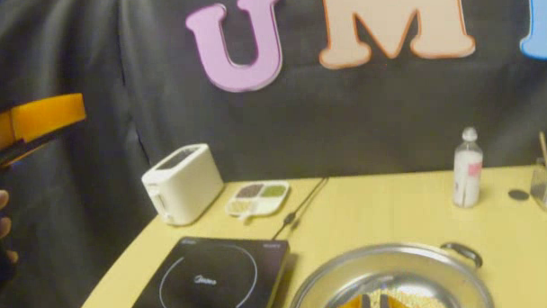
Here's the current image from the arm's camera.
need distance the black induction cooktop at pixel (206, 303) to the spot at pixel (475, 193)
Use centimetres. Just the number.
59.9

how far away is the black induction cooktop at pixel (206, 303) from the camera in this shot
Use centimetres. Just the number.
41.5

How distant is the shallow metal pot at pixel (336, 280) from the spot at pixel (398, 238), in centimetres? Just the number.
19.1

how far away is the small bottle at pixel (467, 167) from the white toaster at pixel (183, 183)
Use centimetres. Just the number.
67.8

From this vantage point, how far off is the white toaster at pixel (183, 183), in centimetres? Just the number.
73.1

